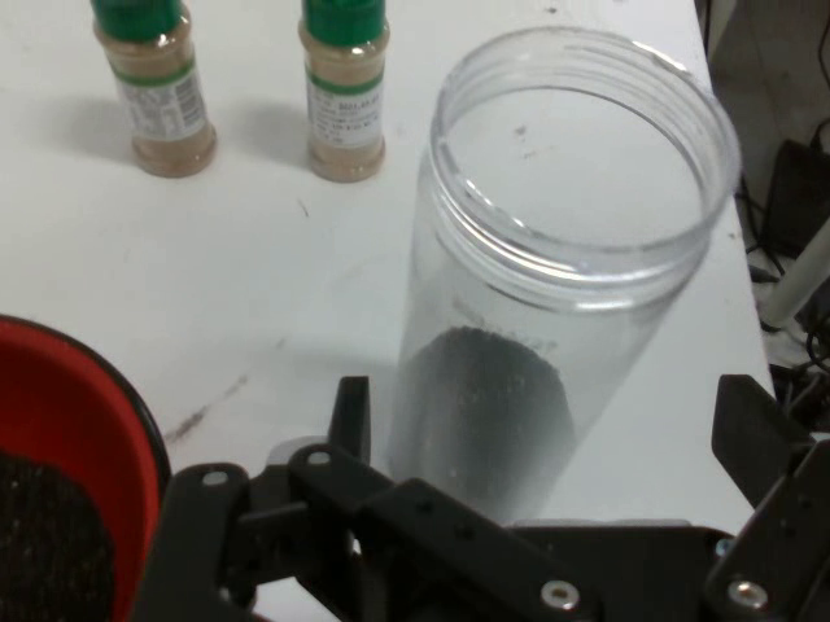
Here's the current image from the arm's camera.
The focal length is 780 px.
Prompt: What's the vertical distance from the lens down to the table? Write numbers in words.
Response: twenty-nine centimetres

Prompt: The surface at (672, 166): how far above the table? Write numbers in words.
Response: sixteen centimetres

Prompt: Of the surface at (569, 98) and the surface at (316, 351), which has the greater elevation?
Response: the surface at (569, 98)

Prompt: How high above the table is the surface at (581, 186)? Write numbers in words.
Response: sixteen centimetres

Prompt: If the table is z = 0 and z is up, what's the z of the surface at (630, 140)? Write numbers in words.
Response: seventeen centimetres

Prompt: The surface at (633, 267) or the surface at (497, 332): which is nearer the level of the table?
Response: the surface at (497, 332)

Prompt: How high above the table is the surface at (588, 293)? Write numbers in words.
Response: sixteen centimetres

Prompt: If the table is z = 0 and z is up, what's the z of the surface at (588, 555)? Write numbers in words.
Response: eighteen centimetres

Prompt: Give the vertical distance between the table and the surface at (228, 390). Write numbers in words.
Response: zero centimetres

